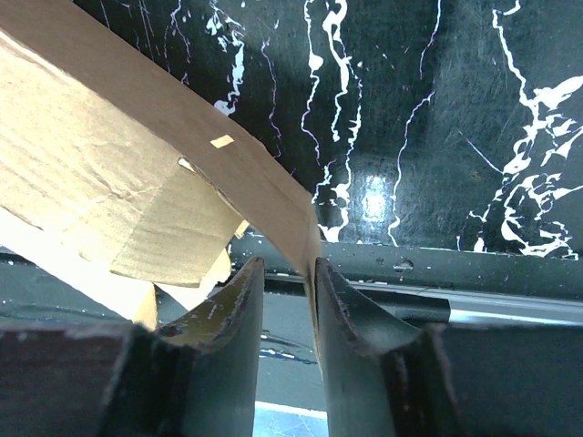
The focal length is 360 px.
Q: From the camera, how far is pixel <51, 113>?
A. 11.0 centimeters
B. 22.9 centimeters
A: A
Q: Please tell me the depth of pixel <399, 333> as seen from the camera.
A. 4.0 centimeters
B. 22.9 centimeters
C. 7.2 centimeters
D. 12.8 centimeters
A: C
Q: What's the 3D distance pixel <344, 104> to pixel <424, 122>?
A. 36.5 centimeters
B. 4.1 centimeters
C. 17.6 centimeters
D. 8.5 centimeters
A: B
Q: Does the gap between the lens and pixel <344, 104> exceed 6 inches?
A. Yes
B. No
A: A
